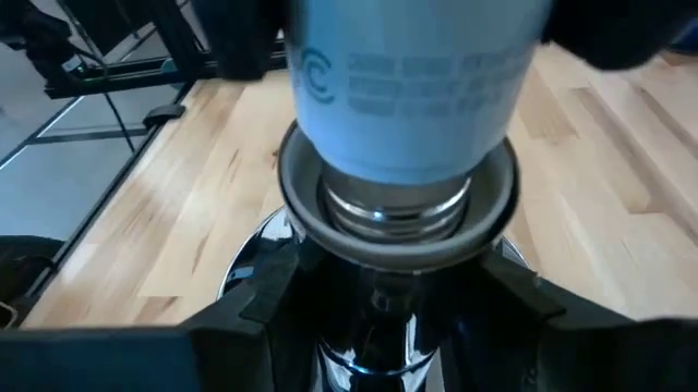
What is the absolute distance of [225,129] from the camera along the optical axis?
45.0cm

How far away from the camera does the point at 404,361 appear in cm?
8.7

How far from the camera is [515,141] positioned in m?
0.343

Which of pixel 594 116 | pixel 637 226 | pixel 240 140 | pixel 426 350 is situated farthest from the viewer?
pixel 240 140

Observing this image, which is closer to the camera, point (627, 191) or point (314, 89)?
point (314, 89)

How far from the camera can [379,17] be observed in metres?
0.042

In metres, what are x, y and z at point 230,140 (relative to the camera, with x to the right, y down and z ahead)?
(-0.143, -0.068, 0.430)

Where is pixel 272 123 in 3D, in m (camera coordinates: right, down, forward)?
(-0.093, -0.090, 0.440)

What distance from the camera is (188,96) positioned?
53.3 centimetres

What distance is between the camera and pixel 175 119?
1.610ft

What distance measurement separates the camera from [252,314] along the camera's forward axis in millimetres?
61

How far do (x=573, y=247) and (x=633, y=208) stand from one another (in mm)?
63

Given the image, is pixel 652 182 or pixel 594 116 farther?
pixel 594 116

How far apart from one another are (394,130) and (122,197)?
1.379 feet

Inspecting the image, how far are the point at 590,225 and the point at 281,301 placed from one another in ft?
0.920

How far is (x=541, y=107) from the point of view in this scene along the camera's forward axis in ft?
1.224

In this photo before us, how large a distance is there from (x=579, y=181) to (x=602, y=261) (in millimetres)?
80

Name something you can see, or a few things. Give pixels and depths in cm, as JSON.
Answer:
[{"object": "socket", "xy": [395, 222], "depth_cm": 6.5}, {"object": "lightbulb", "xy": [420, 80], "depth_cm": 4.6}]
